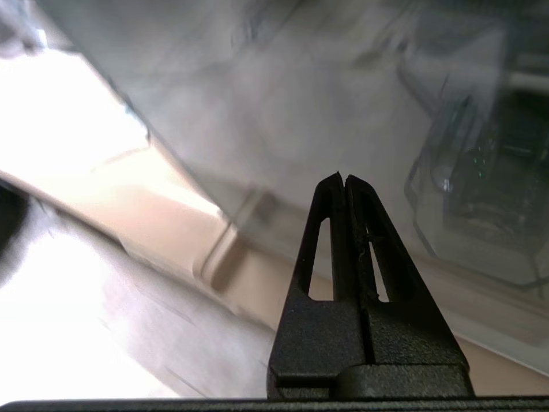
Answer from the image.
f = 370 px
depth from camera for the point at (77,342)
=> 1.646 m
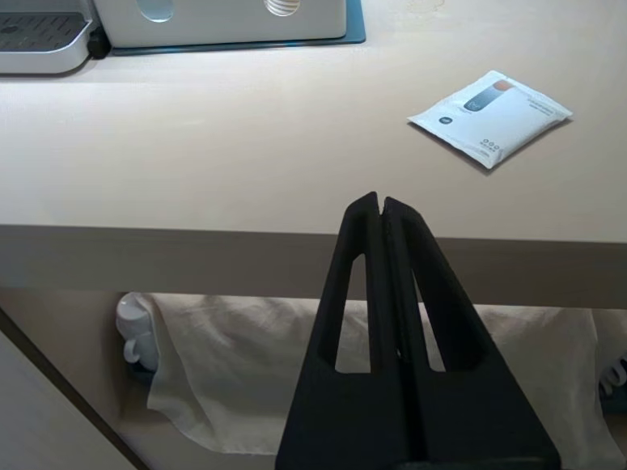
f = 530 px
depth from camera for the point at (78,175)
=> 0.477 m
